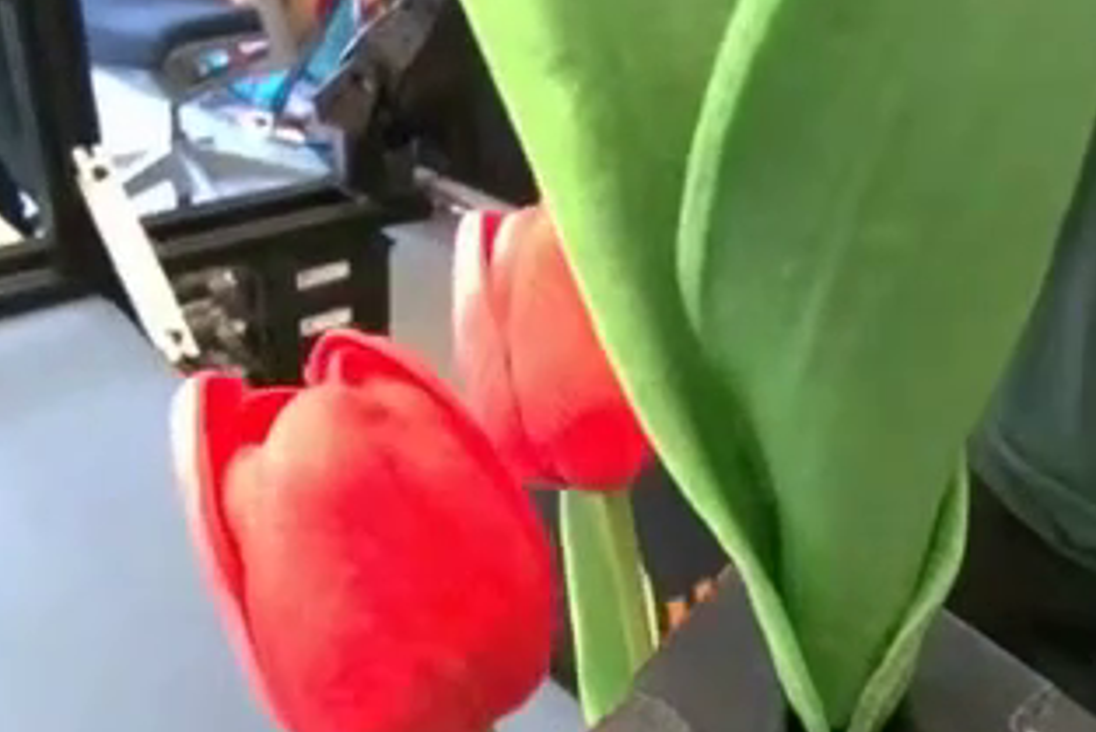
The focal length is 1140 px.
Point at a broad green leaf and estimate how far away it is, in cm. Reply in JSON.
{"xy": [926, 26], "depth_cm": 6.7}
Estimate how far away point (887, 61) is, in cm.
6.7
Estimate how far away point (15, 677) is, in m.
0.489
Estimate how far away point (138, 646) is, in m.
0.515
